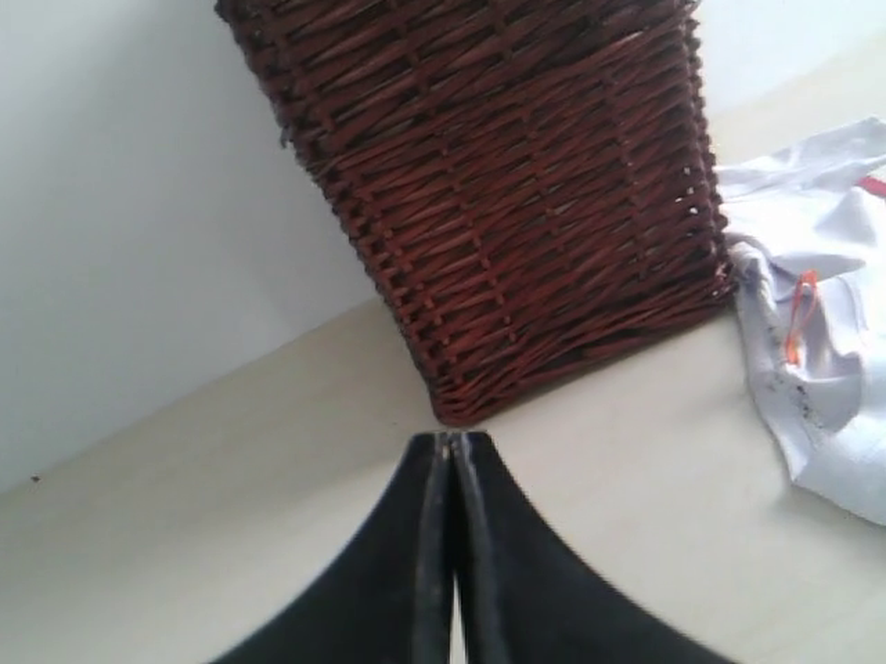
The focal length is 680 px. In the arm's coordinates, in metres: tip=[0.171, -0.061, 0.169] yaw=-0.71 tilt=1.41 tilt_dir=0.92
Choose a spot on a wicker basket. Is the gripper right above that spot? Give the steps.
Wicker basket: pixel (508, 158)
Going straight down, the gripper lands: below the image
Gap right in the image ≈ 0.022 m
Gap up in the image ≈ 0.286 m
Image right, in the arm's axes = (cos(yaw), sin(yaw)) = (cos(-0.71), sin(-0.71)) = (0.758, -0.652)
Image up, in the arm's axes = (-sin(yaw), cos(yaw)) = (0.652, 0.758)
Move = gap right · image right + gap up · image up = 0.022 · (0.758, -0.652) + 0.286 · (0.652, 0.758) = (0.203, 0.202) m
Target = tip + move = (0.171, -0.061) + (0.203, 0.202) = (0.374, 0.141) m
Length of the move = √(0.203² + 0.202²) = 0.286 m
Lined up (within 0.02 m)? 0.286 ≥ 0.02, so no
